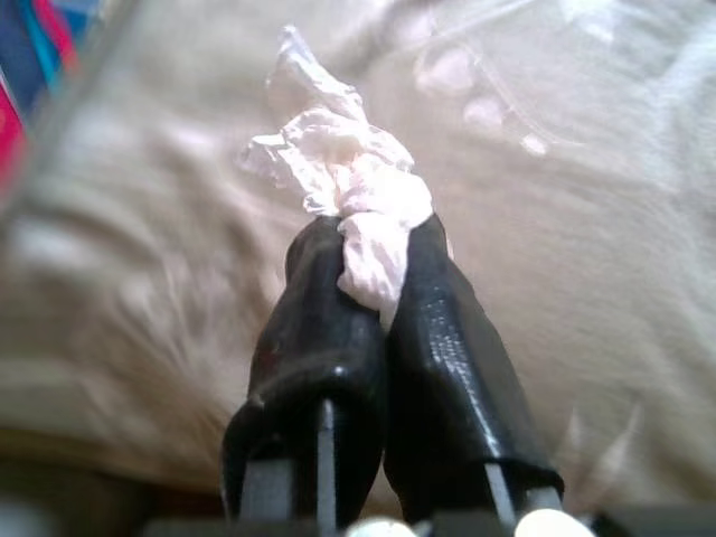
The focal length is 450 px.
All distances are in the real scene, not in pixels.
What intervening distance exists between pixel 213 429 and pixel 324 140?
0.341 feet

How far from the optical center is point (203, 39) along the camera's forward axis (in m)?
0.140

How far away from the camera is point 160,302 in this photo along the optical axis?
0.135 m

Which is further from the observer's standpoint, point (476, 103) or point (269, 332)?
point (476, 103)

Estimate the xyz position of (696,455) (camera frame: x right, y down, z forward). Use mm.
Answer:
(119, 67, 156)

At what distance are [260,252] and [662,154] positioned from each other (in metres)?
0.160

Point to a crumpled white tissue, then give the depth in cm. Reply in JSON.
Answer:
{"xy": [341, 175], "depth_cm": 8.9}

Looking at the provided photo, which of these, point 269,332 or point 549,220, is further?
point 549,220

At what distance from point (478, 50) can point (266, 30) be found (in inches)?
3.12

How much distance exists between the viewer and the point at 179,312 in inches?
5.35

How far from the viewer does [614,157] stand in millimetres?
170

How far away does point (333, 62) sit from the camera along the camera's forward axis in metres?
0.150

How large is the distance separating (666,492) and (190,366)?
0.551 feet

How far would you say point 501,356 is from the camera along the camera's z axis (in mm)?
61

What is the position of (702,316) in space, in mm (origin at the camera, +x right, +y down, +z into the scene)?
(125, 19, 161)

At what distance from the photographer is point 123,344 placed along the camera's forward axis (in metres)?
0.138

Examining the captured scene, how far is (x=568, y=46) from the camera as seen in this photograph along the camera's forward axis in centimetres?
17.9

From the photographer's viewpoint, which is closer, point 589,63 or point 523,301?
point 523,301
